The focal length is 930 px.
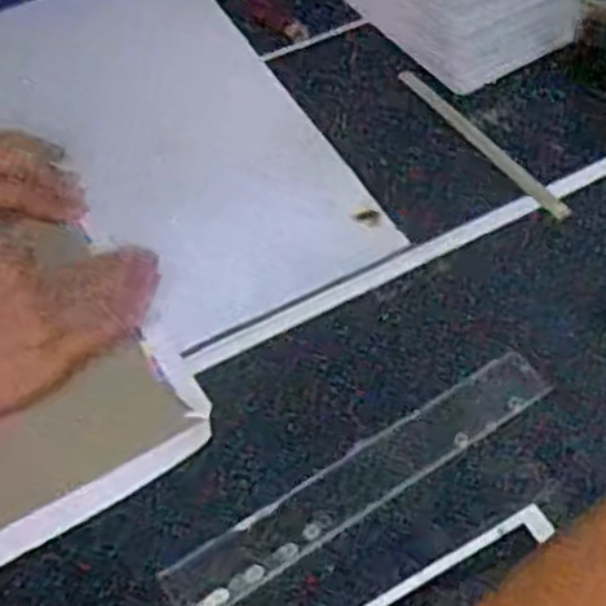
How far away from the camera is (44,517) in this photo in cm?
52.8

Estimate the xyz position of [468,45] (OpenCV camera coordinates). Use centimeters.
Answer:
(12.3, -19.1, 67.8)

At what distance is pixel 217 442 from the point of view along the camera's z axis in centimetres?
54.3

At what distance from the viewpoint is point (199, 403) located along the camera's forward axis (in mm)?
559

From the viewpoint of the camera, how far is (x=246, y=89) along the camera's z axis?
42.06 inches

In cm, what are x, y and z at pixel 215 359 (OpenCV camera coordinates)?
(-5.0, 3.4, 57.7)

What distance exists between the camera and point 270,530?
0.497m

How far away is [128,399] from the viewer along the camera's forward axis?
2.044 ft

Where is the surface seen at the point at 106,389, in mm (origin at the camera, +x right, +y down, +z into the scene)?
(-118, 53, 609)

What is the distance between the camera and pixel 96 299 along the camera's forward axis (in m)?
0.614

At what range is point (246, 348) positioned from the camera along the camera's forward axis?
1.911 ft

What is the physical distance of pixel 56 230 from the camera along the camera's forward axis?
668 millimetres
